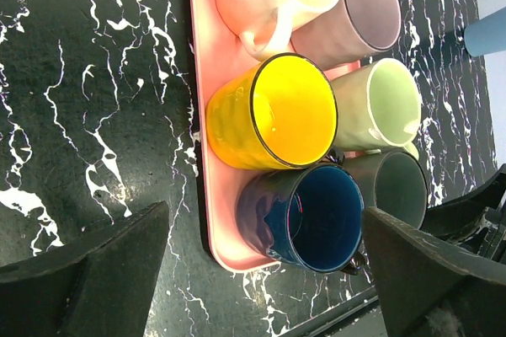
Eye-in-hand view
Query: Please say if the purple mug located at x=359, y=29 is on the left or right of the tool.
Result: right
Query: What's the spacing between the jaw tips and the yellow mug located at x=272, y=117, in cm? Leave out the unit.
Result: 19.1
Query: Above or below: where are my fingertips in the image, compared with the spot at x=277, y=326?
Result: Above.
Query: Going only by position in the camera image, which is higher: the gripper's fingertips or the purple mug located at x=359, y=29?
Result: The purple mug located at x=359, y=29.
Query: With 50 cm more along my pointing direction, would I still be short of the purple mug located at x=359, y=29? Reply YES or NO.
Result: NO.
